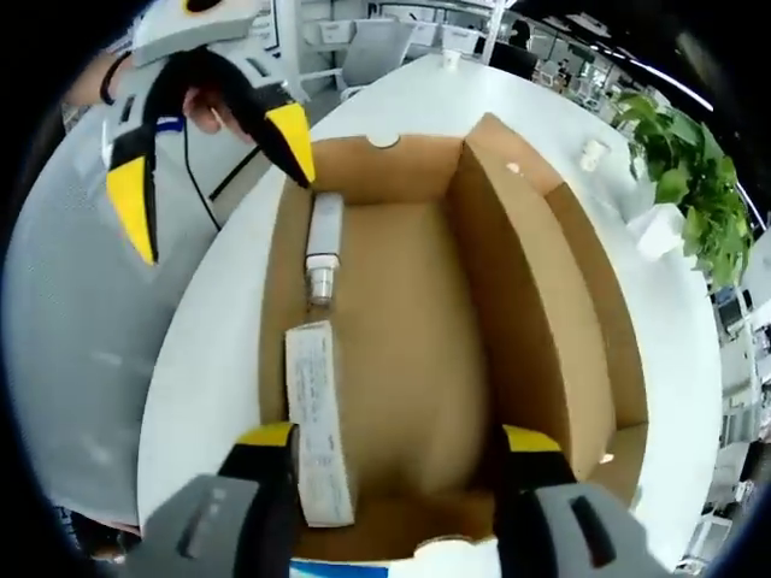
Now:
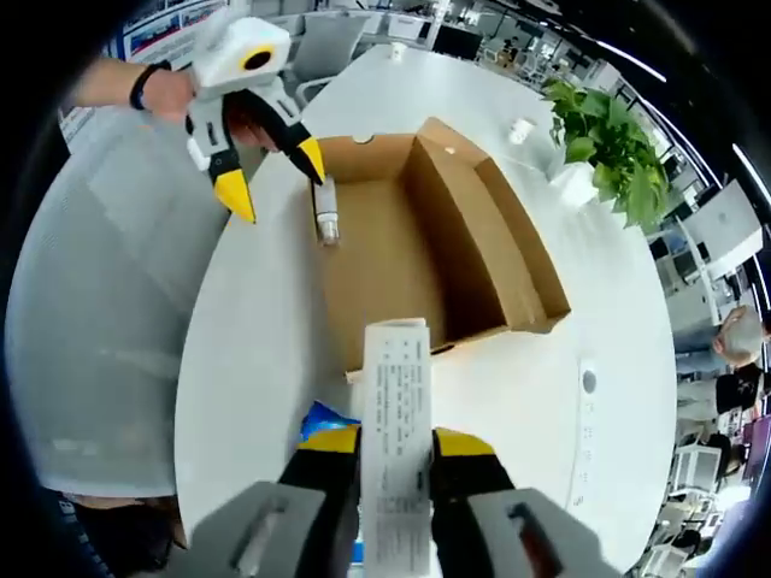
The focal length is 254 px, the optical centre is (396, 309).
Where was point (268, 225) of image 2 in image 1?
[251, 257]
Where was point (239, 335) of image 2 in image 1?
[195, 401]
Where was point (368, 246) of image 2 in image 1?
[377, 306]
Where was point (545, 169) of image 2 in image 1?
[619, 207]
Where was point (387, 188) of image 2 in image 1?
[420, 216]
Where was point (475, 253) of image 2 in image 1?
[546, 357]
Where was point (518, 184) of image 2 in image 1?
[594, 225]
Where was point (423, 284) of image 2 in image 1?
[453, 378]
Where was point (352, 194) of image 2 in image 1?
[368, 222]
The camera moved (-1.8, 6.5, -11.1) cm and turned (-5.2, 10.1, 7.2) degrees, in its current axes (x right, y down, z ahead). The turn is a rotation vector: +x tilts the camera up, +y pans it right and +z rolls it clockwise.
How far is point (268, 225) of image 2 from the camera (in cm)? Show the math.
In image 1: (251, 257)
Lens distortion: too large to triangulate
Depth by eye ≈ 30.6 cm
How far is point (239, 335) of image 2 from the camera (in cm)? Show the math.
In image 1: (195, 401)
Lens distortion: too large to triangulate
Depth by eye ≈ 25.3 cm
